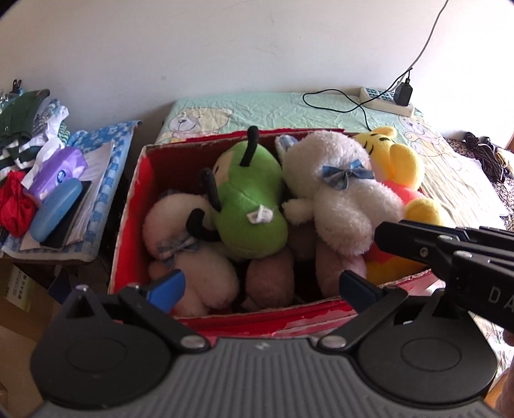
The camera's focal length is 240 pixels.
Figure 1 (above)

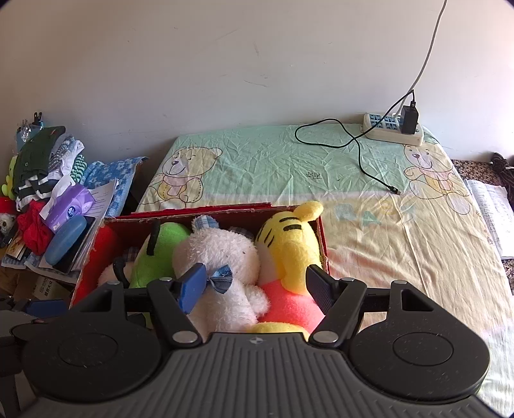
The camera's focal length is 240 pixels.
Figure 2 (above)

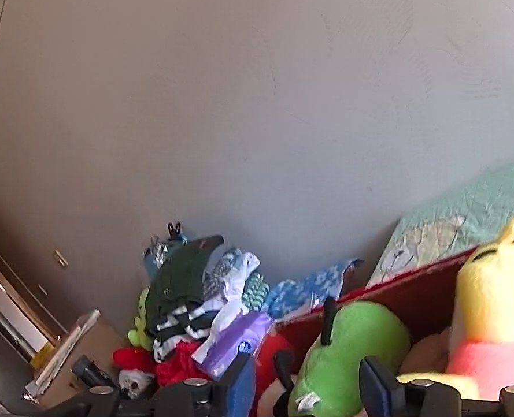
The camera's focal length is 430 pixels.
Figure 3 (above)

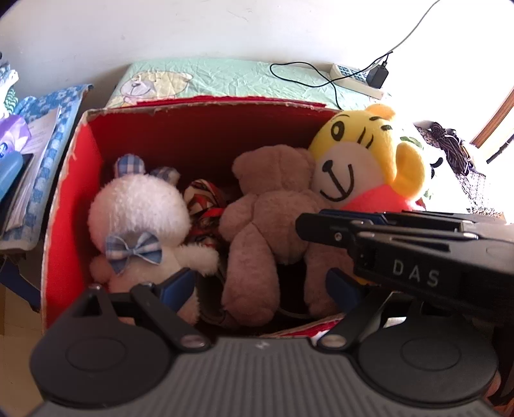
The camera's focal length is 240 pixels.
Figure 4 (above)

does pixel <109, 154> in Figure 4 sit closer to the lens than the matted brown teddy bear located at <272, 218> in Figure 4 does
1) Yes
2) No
2
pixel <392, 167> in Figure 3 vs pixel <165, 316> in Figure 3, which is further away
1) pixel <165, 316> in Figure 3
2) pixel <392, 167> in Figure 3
1
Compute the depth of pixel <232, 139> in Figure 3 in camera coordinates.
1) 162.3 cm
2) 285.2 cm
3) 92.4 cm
3
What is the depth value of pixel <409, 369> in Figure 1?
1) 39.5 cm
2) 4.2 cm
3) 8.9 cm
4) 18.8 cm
2
